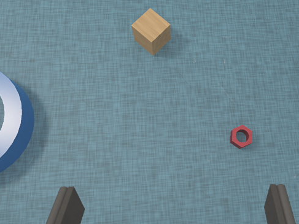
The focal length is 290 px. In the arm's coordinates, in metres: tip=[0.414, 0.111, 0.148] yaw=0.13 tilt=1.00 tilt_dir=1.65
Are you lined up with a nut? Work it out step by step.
Nut: pixel (245, 132)
Where the gripper would land if it went straight down: (173, 199)
Gap right in the picture ≈ 0.071 m
Gap up in the picture ≈ 0.061 m
Picture right, in the arm's axes = (cos(yaw), sin(yaw)) = (cos(0.13), sin(0.13)) = (0.992, 0.130)
Picture up, in the arm's axes = (-sin(yaw), cos(yaw)) = (-0.130, 0.992)
Move = gap right × picture right + gap up × picture up = 0.071 × (0.992, 0.130) + 0.061 × (-0.130, 0.992) = (0.063, 0.070) m
New position = tip + move = (0.414, 0.111) + (0.063, 0.070) = (0.477, 0.181) m
Length of the move = √(0.063² + 0.070²) = 0.094 m
Lined up (within 0.02 m)? 0.094 ≥ 0.02, so no
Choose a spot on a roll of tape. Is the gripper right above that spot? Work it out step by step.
Roll of tape: pixel (9, 135)
Where the gripper would land if it went straight down: (173, 199)
Gap right in the picture ≈ -0.140 m
Gap up in the picture ≈ 0.055 m
Picture right, in the arm's axes = (cos(yaw), sin(yaw)) = (cos(0.13), sin(0.13)) = (0.992, 0.130)
Picture up, in the arm's axes = (-sin(yaw), cos(yaw)) = (-0.130, 0.992)
Move = gap right × picture right + gap up × picture up = -0.140 × (0.992, 0.130) + 0.055 × (-0.130, 0.992) = (-0.146, 0.036) m
New position = tip + move = (0.414, 0.111) + (-0.146, 0.036) = (0.268, 0.147) m
Length of the move = √((-0.146)² + 0.036²) = 0.150 m
Lined up (within 0.02 m)? 0.150 ≥ 0.02, so no
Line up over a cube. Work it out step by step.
Cube: pixel (151, 31)
Where the gripper would land if it went straight down: (173, 199)
Gap right in the picture ≈ -0.020 m
Gap up in the picture ≈ 0.157 m
Picture right, in the arm's axes = (cos(yaw), sin(yaw)) = (cos(0.13), sin(0.13)) = (0.992, 0.130)
Picture up, in the arm's axes = (-sin(yaw), cos(yaw)) = (-0.130, 0.992)
Move = gap right × picture right + gap up × picture up = -0.020 × (0.992, 0.130) + 0.157 × (-0.130, 0.992) = (-0.040, 0.153) m
New position = tip + move = (0.414, 0.111) + (-0.040, 0.153) = (0.374, 0.264) m
Length of the move = √((-0.040)² + 0.153²) = 0.158 m
Lined up already (within 0.02 m)? 0.158 ≥ 0.02, so no
